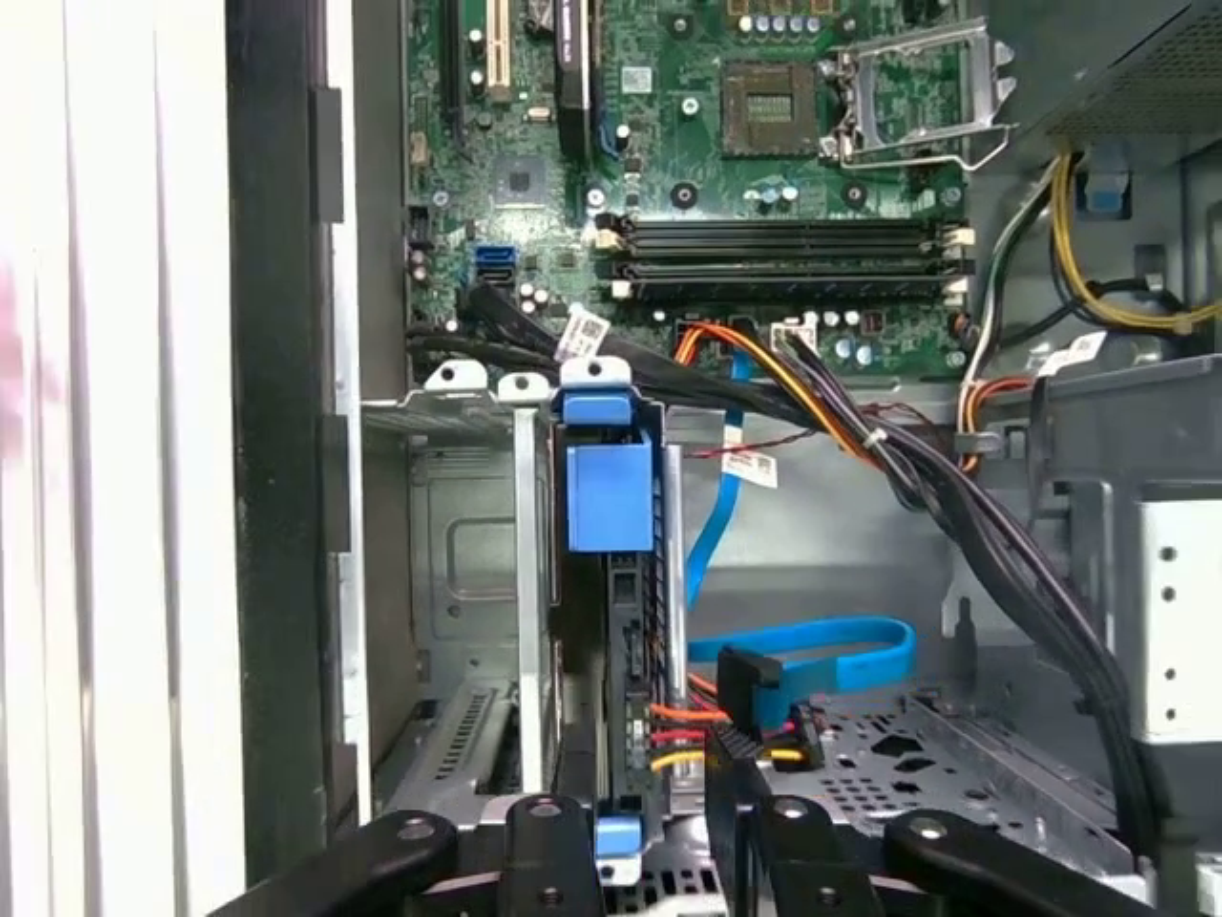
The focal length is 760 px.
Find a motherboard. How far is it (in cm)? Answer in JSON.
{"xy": [631, 161], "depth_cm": 32.8}
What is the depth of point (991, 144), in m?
0.317
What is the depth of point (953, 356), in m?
0.332
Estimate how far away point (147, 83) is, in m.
0.343
